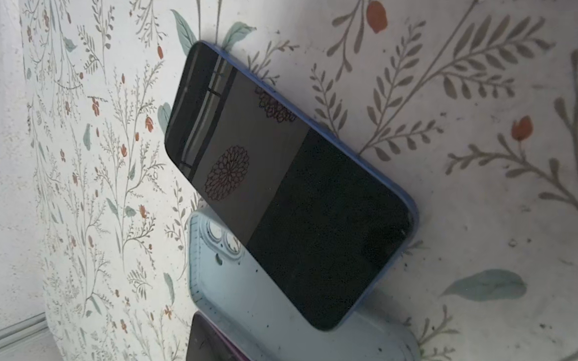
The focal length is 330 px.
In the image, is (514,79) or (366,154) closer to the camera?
(514,79)

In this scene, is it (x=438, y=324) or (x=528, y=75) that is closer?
(x=528, y=75)

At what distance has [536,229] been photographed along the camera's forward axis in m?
0.110

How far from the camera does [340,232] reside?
0.144 meters

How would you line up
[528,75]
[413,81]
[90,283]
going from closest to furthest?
[528,75], [413,81], [90,283]

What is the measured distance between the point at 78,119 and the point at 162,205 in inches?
6.60

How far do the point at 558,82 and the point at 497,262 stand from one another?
5.4 centimetres

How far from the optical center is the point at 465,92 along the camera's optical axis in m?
0.115

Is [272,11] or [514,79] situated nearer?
[514,79]

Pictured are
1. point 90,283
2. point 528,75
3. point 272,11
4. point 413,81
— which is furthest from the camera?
point 90,283

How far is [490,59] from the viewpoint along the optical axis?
110 mm

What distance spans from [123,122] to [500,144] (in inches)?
10.56

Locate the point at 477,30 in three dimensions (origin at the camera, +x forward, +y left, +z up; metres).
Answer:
(0.111, -0.058, 0.043)

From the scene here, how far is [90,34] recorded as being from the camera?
285mm

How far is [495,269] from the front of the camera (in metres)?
0.119

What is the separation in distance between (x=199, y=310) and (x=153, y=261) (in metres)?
0.083

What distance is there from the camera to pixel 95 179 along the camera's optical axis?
34.2 cm

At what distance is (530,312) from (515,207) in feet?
0.109

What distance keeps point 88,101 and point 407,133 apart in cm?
30.9

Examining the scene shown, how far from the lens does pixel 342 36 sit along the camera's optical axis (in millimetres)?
138

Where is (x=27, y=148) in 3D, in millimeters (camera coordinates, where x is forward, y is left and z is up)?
(506, 422, 48)

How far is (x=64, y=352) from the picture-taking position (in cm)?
63.0

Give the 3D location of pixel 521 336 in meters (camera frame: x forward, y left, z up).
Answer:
(0.118, -0.078, -0.049)
